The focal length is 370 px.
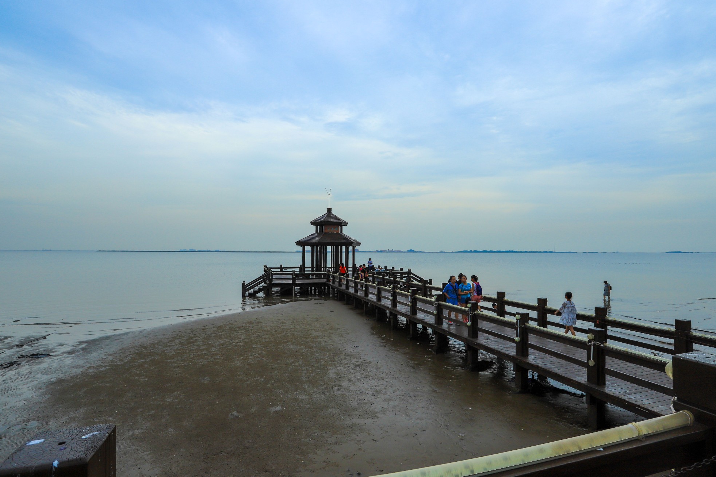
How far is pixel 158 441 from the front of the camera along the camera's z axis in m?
6.39

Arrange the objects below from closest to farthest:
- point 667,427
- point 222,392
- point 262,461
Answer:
point 667,427 → point 262,461 → point 222,392

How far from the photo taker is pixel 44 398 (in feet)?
28.9

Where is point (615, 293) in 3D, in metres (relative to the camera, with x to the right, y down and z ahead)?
(26.44, 5.81, 37.67)

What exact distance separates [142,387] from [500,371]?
360 inches

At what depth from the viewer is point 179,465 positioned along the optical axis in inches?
223

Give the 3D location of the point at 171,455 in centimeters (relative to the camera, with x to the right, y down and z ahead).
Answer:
(-300, 351, 595)

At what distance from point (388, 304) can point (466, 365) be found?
6.28 metres

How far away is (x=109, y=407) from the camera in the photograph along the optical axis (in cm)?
794

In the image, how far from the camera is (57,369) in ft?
37.0

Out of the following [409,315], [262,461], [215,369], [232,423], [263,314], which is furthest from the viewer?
[263,314]

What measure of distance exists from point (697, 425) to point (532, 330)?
620 cm

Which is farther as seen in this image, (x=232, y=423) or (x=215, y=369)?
(x=215, y=369)

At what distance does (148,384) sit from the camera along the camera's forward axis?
919 cm

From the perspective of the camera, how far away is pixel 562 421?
22.3 feet

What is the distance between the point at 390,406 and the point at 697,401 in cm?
635

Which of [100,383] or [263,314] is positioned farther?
[263,314]

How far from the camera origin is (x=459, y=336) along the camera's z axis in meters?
10.1

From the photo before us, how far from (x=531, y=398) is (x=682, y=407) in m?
6.64

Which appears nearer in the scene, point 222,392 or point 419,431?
point 419,431

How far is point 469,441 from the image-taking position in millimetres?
6180

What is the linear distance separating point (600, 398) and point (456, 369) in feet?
14.0

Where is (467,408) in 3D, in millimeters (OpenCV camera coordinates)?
(2237, 3486, 7473)
